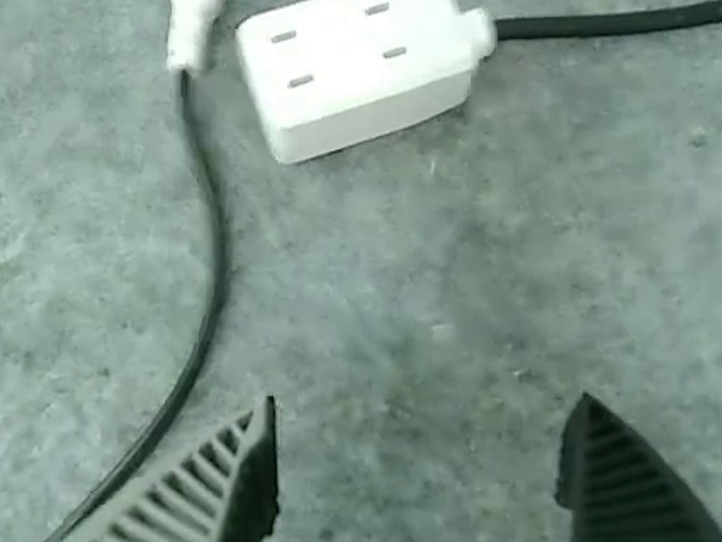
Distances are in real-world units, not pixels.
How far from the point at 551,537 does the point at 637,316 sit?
0.155 feet

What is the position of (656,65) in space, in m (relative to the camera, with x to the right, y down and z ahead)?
(0.065, -0.045, 0.171)

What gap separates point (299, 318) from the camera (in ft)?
0.517

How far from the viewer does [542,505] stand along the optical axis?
15.1 cm

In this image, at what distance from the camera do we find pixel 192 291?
0.160 metres

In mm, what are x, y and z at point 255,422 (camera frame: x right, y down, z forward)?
(-16, 23, 118)

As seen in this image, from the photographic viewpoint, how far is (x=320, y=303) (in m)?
0.158

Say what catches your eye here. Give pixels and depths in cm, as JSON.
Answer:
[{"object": "outlet block", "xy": [352, 60], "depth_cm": 15.5}]

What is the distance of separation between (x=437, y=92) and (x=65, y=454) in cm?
10.5

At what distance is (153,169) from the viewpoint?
6.59 inches

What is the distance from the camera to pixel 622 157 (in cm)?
16.5

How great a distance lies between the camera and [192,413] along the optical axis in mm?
154

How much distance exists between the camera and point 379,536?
0.489 ft

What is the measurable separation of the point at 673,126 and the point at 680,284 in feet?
0.114

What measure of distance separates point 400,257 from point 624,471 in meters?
0.062
